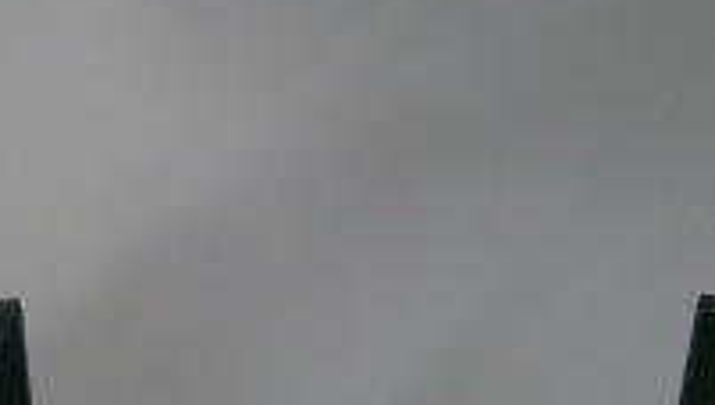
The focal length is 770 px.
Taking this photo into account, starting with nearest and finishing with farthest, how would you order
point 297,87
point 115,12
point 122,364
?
point 122,364 < point 297,87 < point 115,12

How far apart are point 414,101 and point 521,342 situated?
0.07 m

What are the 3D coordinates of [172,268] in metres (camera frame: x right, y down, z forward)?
(-0.045, 0.016, 0.185)

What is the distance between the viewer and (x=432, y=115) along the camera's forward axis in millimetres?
207

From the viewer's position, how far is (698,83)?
20.5 centimetres

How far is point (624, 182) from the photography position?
0.19m

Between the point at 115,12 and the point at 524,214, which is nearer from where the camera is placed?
the point at 524,214

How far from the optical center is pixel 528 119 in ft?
0.67

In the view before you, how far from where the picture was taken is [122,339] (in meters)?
0.17

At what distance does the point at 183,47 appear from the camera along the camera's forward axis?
0.762ft

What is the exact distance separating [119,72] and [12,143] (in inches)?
1.49

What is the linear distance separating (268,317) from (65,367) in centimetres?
4.9

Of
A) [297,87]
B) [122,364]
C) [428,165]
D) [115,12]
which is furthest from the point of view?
[115,12]

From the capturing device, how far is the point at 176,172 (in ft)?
0.67

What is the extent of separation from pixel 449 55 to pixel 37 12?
0.14m

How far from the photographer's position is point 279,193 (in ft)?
0.64

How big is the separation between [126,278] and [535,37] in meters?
0.13

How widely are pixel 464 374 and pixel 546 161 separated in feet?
0.20

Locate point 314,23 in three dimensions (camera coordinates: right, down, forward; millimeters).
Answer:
(-13, -52, 232)

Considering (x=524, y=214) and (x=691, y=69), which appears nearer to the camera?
(x=524, y=214)

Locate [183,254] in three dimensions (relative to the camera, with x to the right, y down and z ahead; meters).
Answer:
(-0.043, 0.013, 0.187)

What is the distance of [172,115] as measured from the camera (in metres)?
0.22

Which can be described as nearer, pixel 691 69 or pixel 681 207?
pixel 681 207
